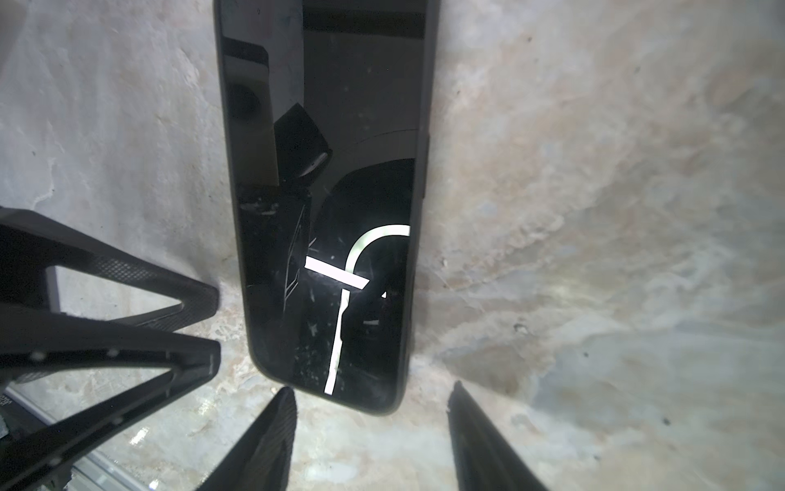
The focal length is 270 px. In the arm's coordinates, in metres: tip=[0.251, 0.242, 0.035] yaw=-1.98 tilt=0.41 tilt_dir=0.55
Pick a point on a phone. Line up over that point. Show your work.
Phone: at (325, 67)
Spot straight below the gripper: (386, 364)
Gap right in the picture ≈ -0.022 m
Gap up in the picture ≈ 0.105 m
Picture right, in the arm's axes = (cos(yaw), sin(yaw)) = (cos(-1.98), sin(-1.98)) = (-0.398, -0.917)
Picture up, in the arm's axes = (-sin(yaw), cos(yaw)) = (0.917, -0.398)
Move = gap right · picture right + gap up · picture up = -0.022 · (-0.398, -0.917) + 0.105 · (0.917, -0.398) = (0.105, -0.022) m
Goal = tip + move = (0.251, 0.242) + (0.105, -0.022) = (0.356, 0.220) m
Length of the move = √(0.105² + (-0.022)²) = 0.107 m
Already lined up (within 0.02 m)? 0.107 ≥ 0.02, so no
